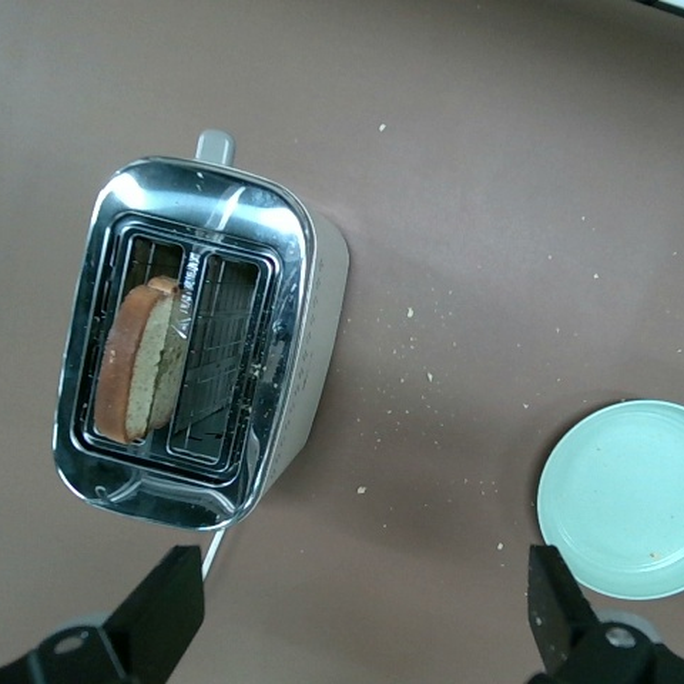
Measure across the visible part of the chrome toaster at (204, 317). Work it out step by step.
Actual span ≈ 24.4 cm
Opposite edges: (162, 524), (235, 169)
Span in pixels = √((235 − 162)² + (524 − 169)²) = 362 px
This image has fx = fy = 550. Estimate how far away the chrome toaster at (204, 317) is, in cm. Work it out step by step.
Distance from the camera = focal length × actual span / span in pixels = 550 × 24.4 / 362 = 37.1 cm
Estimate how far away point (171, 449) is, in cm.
37.6
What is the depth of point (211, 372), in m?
0.409
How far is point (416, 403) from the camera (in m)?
0.548
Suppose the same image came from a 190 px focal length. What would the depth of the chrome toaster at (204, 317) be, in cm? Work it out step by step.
Distance from the camera = focal length × actual span / span in pixels = 190 × 24.4 / 362 = 12.8 cm
